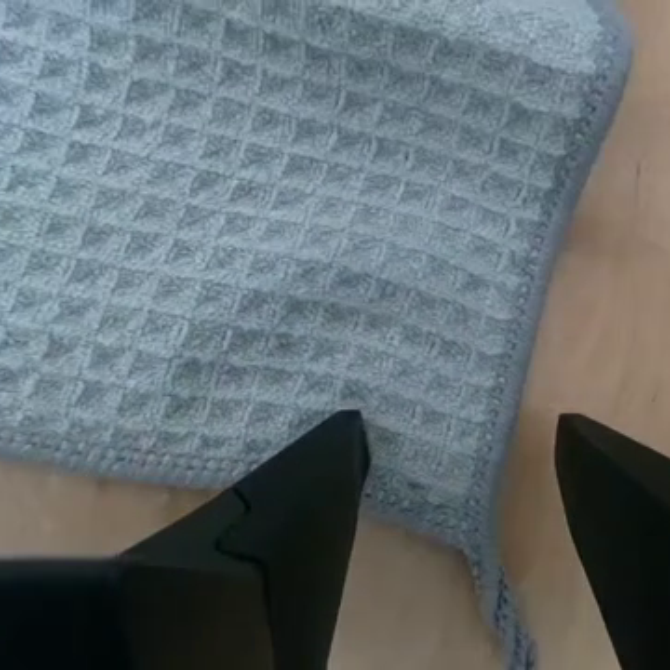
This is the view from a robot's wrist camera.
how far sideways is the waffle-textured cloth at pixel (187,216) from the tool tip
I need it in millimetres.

50 millimetres left

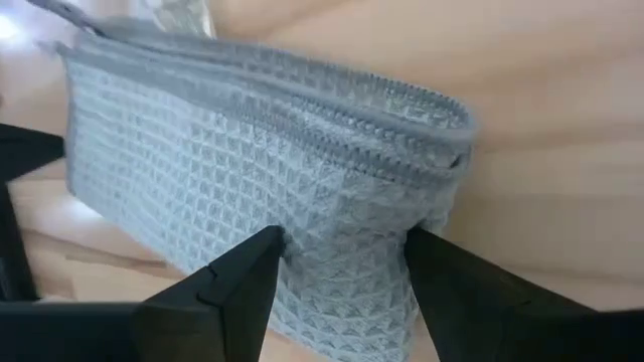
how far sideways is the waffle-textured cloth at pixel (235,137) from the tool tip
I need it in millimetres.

43 millimetres left

